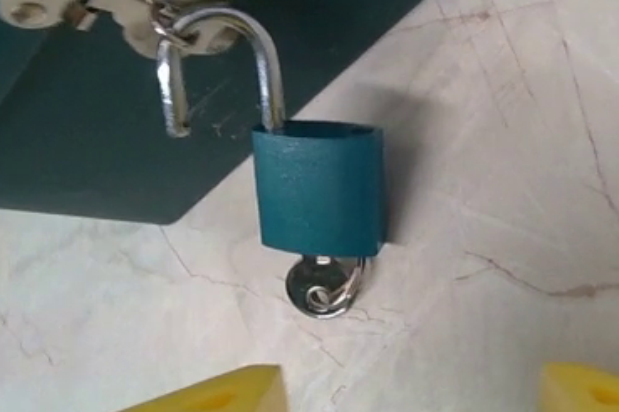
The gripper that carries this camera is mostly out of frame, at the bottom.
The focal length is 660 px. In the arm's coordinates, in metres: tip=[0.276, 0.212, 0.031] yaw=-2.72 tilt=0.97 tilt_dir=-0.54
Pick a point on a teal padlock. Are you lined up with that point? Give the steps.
Teal padlock: at (319, 171)
Going straight down, the gripper lands at: (496, 389)
Offset right in the image ≈ -0.021 m
Offset up in the image ≈ 0.037 m
Image right, in the arm's axes = (cos(yaw), sin(yaw)) = (cos(-2.72), sin(-2.72)) = (-0.912, -0.409)
Image up, in the arm's axes = (-sin(yaw), cos(yaw)) = (0.409, -0.912)
Move = offset right × image right + offset up × image up = -0.021 × (-0.912, -0.409) + 0.037 × (0.409, -0.912) = (0.034, -0.025) m
New position = tip + move = (0.276, 0.212) + (0.034, -0.025) = (0.310, 0.187) m
Length of the move = √(0.034² + (-0.025)²) = 0.042 m
Lined up (within 0.02 m)? 0.042 ≥ 0.02, so no
